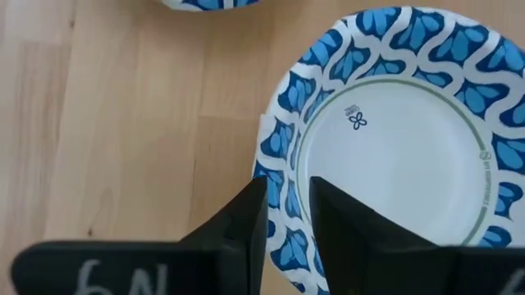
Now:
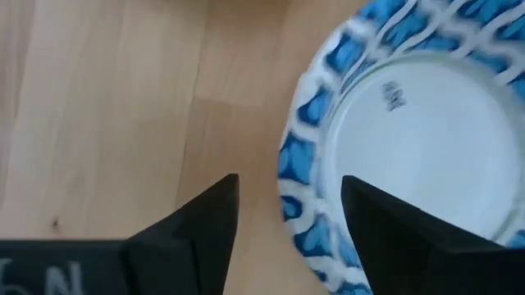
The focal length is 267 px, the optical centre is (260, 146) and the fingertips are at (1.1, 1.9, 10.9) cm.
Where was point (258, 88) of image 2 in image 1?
[253, 104]
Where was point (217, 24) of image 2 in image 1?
[214, 53]
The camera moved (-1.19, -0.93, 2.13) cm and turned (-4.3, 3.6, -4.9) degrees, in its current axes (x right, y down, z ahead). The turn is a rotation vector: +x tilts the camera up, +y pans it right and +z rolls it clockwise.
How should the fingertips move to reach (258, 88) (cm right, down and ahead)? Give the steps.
Same point in image 1: (253, 104)
Lens distortion: small
Corrected for the turn = (253, 104) rotated by (4.3, -3.6, 4.9) degrees = (240, 82)
Parallax in x = 240 - 258 = -18 px
Pixels from centre = 240 - 260 = -20 px
Depth = (focal length * move right - pixels from centre * move ahead) / parallax = (267 * (-1.19) - (-20) * 2.13) / (-18) = (-317.73 - (-42.6)) / (-18) = -275.13 / (-18) = 15.3 cm
Right of the camera = (x - centre x) * depth / focal length = (258 - 260) * 15.3 / 267 = -0.1 cm
Down from the camera = (y - centre y) * depth / focal length = (88 - 146) * 15.3 / 267 = -3.3 cm
From the fingertips = (right, down, depth) - fingertips = (-0.1, -3.3, 15.3) - (1.1, 1.9, 10.9) = (-1.2, -5.2, 4.4) cm
Between the fingers? no
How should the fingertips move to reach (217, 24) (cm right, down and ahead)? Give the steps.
Same point in image 1: (214, 53)
Lens distortion: small
Corrected for the turn = (214, 53) rotated by (4.3, -3.6, 4.9) degrees = (204, 24)
Parallax in x = 204 - 217 = -13 px
Pixels from centre = 204 - 260 = -56 px
Depth = (focal length * move right - pixels from centre * move ahead) / parallax = (267 * (-1.19) - (-56) * 2.13) / (-13) = (-317.73 - (-119.28)) / (-13) = -198.45 / (-13) = 15.3 cm
Right of the camera = (x - centre x) * depth / focal length = (217 - 260) * 15.3 / 267 = -2.5 cm
Down from the camera = (y - centre y) * depth / focal length = (24 - 146) * 15.3 / 267 = -7.0 cm
From the fingertips = (right, down, depth) - fingertips = (-2.5, -7.0, 15.3) - (1.1, 1.9, 10.9) = (-3.6, -8.9, 4.4) cm
Between the fingers? no
